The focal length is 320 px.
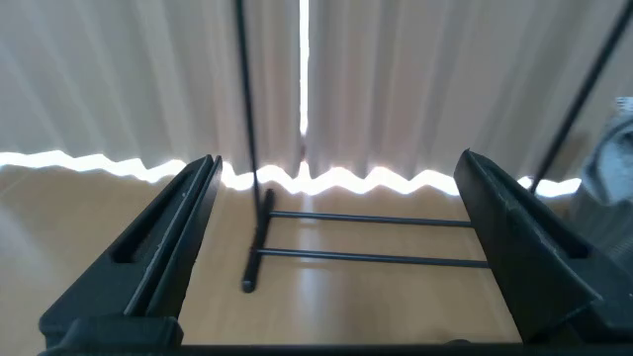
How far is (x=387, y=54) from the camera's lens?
928 mm

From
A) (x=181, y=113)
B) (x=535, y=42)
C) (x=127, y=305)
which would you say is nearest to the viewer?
(x=127, y=305)

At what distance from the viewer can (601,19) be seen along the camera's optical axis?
2.729 feet

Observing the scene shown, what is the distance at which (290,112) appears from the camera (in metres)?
1.046

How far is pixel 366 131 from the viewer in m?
1.061

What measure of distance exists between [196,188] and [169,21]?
0.921 metres

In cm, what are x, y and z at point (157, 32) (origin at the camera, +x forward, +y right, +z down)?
(95.9, -45.4, -41.8)

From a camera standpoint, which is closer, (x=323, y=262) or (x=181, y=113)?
(x=323, y=262)

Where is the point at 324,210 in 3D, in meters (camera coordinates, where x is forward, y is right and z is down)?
(1.102, 0.046, 0.124)

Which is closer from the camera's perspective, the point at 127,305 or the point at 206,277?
the point at 127,305

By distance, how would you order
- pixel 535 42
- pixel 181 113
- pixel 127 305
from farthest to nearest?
pixel 181 113, pixel 535 42, pixel 127 305

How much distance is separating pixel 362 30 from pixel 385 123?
305 mm

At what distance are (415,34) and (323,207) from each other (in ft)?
1.969

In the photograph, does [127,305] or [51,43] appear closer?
[127,305]

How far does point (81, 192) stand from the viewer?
116.6 cm

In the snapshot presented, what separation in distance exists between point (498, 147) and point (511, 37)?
1.182 ft

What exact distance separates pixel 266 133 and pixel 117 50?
51.9cm

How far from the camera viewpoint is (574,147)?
1.056 metres

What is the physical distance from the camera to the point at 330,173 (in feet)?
3.917

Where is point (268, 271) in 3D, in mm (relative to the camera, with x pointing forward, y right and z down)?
(901, -119, 273)

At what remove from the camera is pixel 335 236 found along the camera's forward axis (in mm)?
1005

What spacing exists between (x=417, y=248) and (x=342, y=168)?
38.8cm

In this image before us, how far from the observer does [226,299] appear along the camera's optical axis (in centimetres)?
83.7
